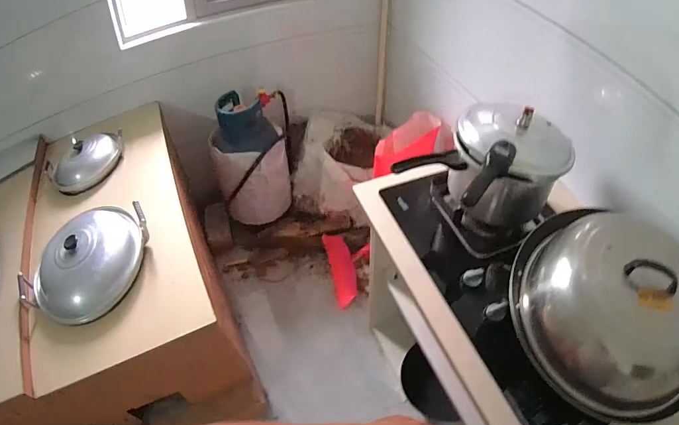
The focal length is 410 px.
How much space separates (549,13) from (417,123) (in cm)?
71.1

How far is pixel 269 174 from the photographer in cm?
170.9

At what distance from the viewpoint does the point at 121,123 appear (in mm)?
1614

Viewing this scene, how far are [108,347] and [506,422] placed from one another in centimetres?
97.8

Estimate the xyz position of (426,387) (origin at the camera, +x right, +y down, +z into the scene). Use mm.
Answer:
(287, 599, 1281)

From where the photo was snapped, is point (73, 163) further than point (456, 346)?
Yes

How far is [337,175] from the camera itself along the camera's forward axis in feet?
5.801

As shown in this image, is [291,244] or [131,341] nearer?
[131,341]

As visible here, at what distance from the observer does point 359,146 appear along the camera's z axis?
181.6 centimetres

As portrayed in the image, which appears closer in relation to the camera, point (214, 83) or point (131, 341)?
point (131, 341)

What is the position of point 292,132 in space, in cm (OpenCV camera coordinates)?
(-24.1, -40.6, 204.2)

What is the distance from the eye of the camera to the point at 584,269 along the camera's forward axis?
55.4 centimetres

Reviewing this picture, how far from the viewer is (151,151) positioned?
143.5 centimetres

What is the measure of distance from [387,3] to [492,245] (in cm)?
132.5

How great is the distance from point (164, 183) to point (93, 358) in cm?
61.9

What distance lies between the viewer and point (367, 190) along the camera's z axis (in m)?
1.017

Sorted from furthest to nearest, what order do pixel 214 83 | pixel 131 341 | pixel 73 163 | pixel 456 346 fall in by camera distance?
pixel 214 83 > pixel 73 163 > pixel 131 341 > pixel 456 346

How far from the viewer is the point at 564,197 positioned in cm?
92.1

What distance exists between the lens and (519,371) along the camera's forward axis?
687 millimetres

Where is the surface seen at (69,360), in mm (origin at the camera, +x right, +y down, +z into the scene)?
(-760, 389, 891)

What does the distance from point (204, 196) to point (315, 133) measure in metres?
0.616

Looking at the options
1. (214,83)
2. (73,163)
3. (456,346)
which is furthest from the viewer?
(214,83)

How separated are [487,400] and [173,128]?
1.700 meters
